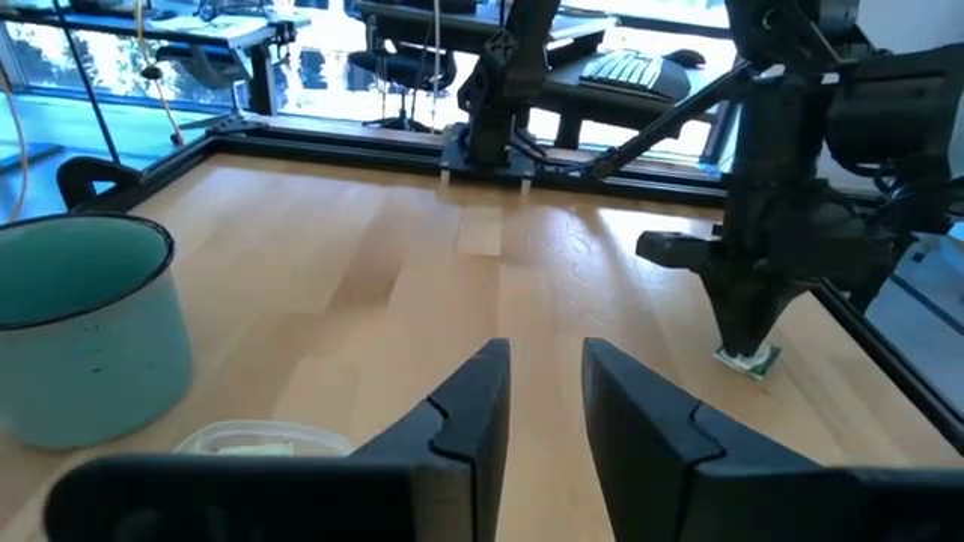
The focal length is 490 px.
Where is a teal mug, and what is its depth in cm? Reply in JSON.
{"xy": [95, 345], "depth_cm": 24.1}
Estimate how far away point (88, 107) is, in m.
3.16
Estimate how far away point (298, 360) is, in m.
0.34
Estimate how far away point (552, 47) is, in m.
1.02
